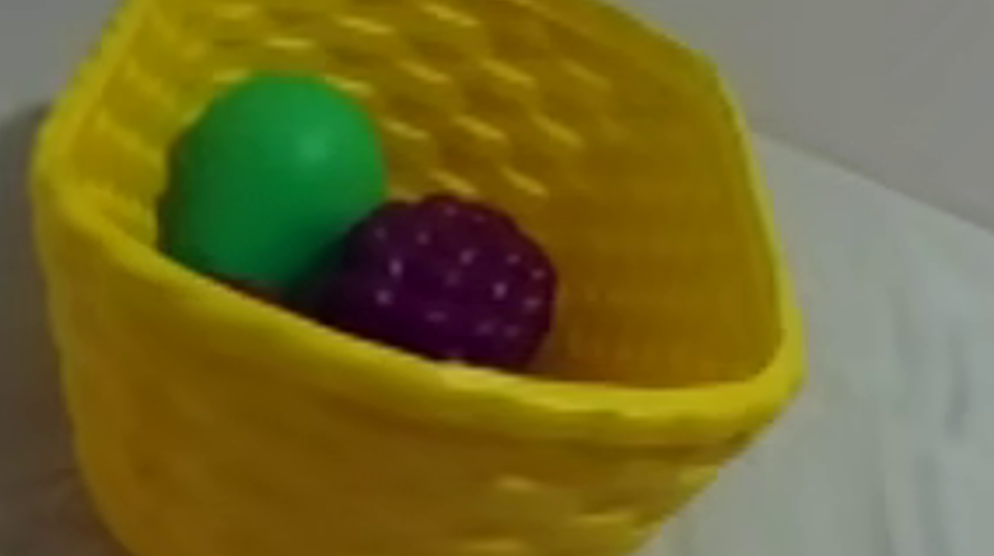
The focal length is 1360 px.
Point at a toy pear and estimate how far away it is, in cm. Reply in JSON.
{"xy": [274, 180], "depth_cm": 38.9}
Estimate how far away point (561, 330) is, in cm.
42.4
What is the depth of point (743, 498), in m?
0.44
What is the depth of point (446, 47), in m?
0.44
